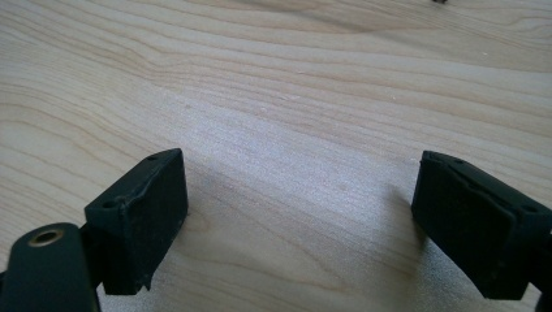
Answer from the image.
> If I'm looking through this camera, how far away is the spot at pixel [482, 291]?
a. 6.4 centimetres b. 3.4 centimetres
a.
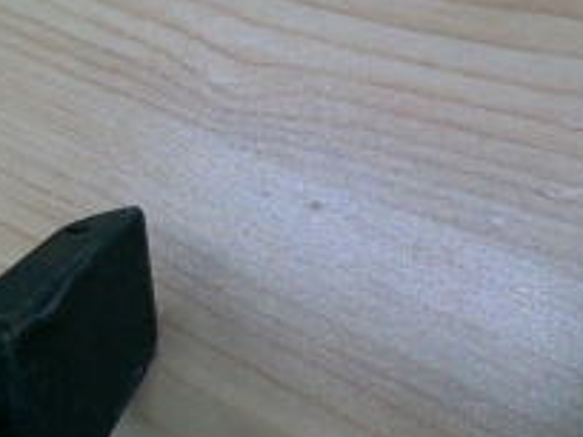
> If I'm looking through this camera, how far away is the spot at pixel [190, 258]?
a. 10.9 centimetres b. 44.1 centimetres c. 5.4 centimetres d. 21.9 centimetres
a.
